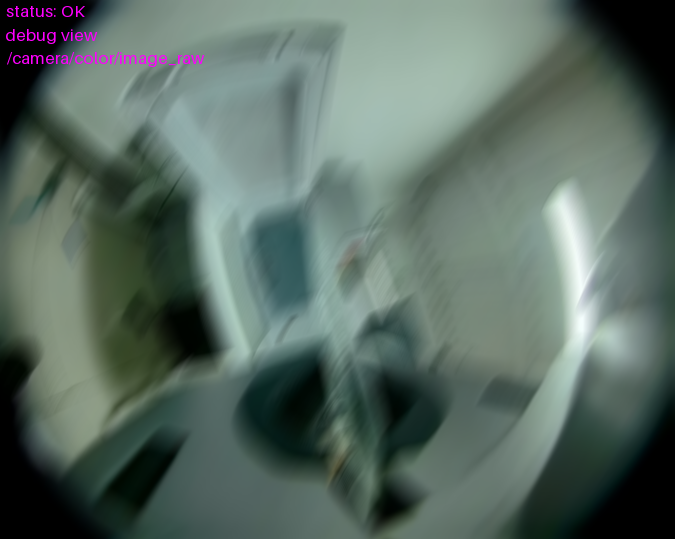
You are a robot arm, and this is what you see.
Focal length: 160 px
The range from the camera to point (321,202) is 105 cm.
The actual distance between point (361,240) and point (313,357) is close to 111 cm.
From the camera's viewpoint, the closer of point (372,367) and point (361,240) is point (372,367).
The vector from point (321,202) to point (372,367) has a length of 111 cm.
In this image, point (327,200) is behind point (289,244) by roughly 41 cm.
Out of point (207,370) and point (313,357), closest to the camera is point (313,357).
